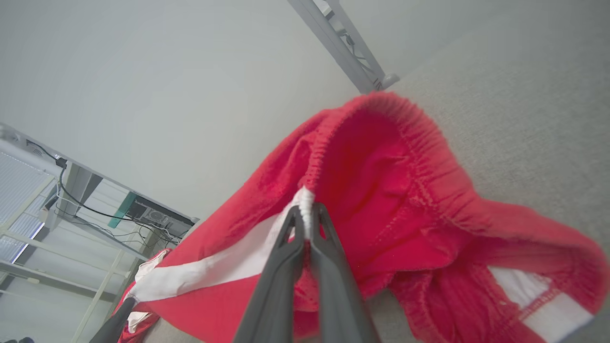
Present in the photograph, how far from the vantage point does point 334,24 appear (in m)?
0.484

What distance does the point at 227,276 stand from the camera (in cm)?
17.5

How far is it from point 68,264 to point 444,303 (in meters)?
2.449

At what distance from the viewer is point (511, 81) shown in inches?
7.10

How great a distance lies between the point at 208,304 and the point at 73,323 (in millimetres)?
2308

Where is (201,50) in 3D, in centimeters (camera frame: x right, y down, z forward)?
(-23.7, -28.0, 54.1)

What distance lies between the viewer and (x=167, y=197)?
984 millimetres

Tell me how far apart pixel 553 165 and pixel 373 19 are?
17.87 inches

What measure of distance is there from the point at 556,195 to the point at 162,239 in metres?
1.745

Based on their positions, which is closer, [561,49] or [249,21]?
[561,49]

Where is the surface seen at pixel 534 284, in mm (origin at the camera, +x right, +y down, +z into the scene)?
(109, 54, 105)

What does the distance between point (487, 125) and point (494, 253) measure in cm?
10.5

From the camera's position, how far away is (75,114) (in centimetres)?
68.9

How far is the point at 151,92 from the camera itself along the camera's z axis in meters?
0.625

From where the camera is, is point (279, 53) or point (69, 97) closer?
point (279, 53)

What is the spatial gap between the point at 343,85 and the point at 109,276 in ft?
7.326

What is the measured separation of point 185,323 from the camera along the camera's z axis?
201mm

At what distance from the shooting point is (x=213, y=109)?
0.652 m

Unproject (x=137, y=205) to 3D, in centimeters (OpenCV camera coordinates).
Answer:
(-93.3, 19.2, 130.7)

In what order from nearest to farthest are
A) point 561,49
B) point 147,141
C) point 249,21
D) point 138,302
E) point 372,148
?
1. point 372,148
2. point 561,49
3. point 138,302
4. point 249,21
5. point 147,141

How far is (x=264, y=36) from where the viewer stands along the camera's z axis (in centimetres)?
50.8

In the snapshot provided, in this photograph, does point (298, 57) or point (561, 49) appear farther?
point (298, 57)

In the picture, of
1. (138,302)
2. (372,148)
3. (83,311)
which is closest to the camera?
(372,148)
